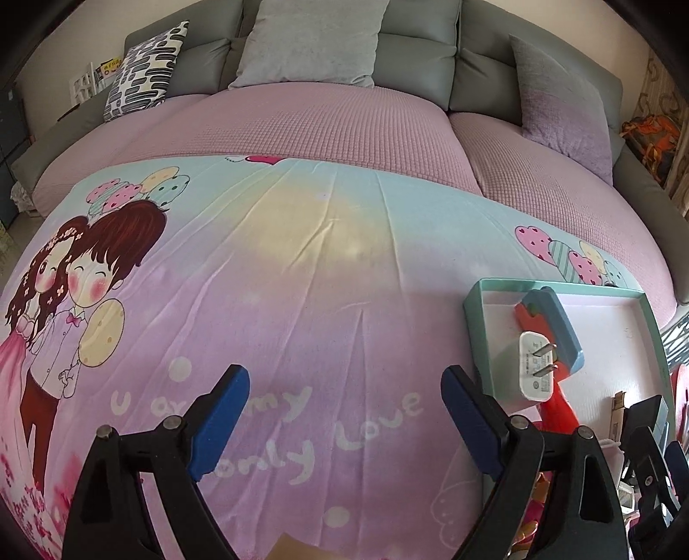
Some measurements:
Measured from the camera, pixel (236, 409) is 10 centimeters away.
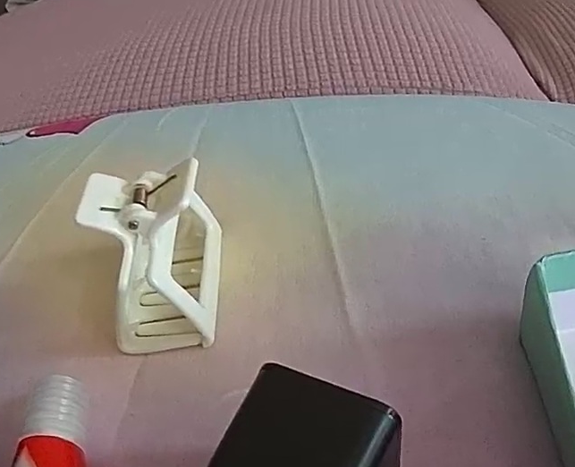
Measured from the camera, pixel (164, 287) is 15 centimeters away.
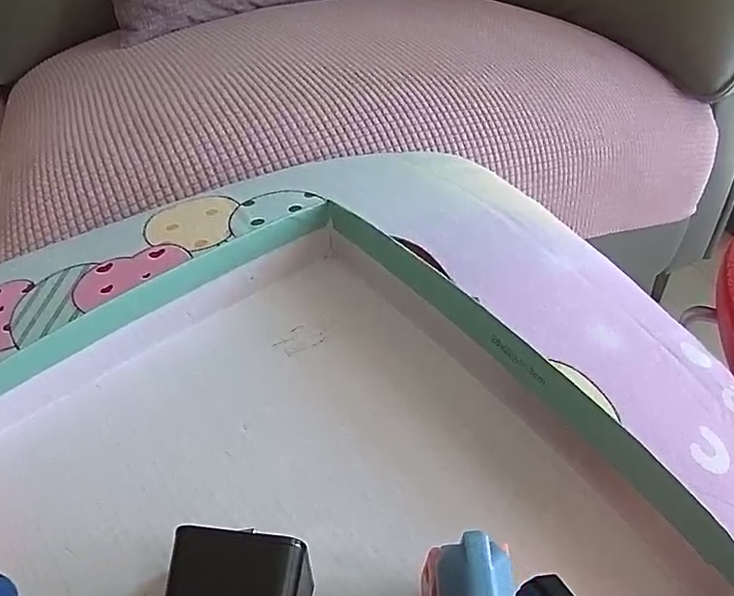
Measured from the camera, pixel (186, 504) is 19 centimeters away.
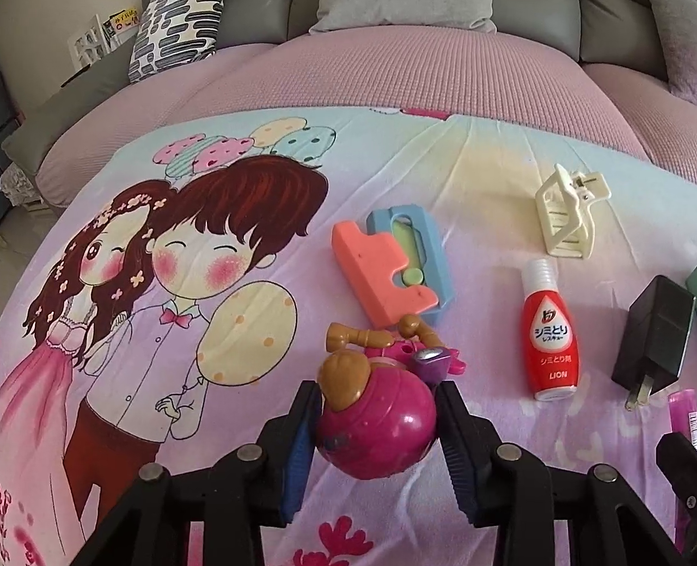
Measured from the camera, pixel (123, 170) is 33 centimeters away.
